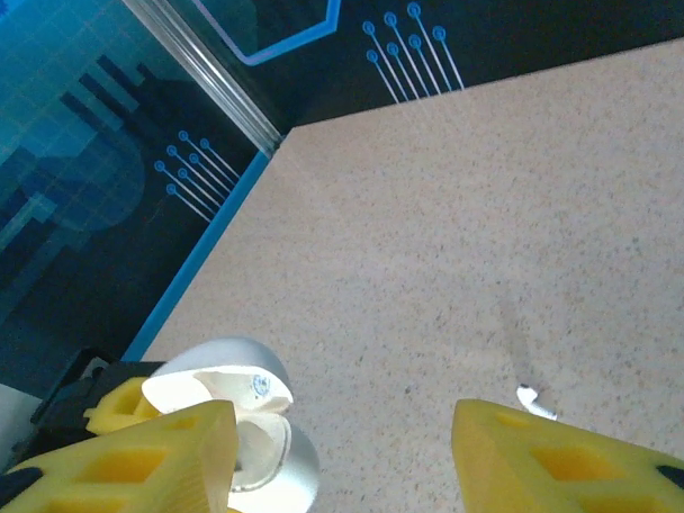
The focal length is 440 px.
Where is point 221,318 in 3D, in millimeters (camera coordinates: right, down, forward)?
(-169, 87, 612)

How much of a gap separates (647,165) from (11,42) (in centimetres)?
79.1

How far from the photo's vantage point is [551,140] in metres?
0.464

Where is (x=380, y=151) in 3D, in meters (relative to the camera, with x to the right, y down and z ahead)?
(0.056, -0.152, 0.637)

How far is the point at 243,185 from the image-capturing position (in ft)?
2.821

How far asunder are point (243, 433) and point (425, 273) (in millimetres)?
360

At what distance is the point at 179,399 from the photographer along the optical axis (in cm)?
12.5

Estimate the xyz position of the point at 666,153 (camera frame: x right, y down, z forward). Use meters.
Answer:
(0.281, -0.089, 0.381)

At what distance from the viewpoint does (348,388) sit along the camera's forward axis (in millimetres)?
422

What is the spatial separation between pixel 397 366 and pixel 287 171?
1.504ft

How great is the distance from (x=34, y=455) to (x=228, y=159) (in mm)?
774

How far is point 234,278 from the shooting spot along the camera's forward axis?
656 millimetres

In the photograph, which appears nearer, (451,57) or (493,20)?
(493,20)

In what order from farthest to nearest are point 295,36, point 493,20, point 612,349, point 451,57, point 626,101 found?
point 295,36 > point 451,57 > point 493,20 > point 626,101 > point 612,349

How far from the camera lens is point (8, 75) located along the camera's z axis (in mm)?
602

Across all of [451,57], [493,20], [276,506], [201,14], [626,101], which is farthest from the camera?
[201,14]

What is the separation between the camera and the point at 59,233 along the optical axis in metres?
0.656

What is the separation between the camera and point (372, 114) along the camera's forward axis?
2.351 feet

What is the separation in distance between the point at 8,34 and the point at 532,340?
76.1cm

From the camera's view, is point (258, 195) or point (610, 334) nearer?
point (610, 334)

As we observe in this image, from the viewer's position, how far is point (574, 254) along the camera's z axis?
37.3cm

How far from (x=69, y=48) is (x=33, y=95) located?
0.092m
